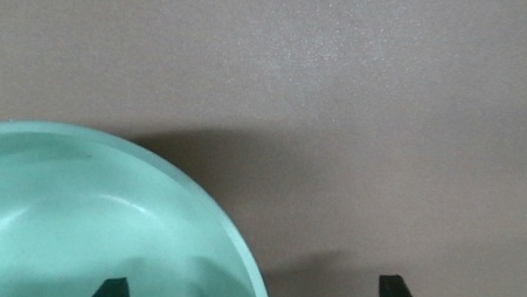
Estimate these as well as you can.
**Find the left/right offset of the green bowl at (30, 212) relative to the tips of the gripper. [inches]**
left 3.2

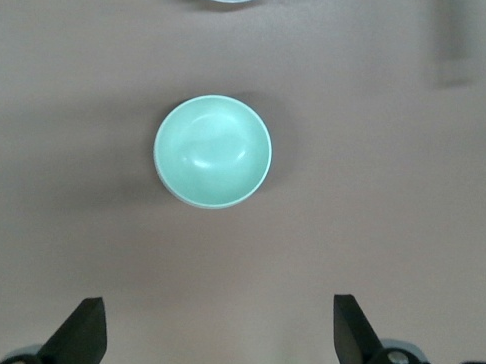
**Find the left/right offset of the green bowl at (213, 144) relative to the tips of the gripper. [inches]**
left 1.0

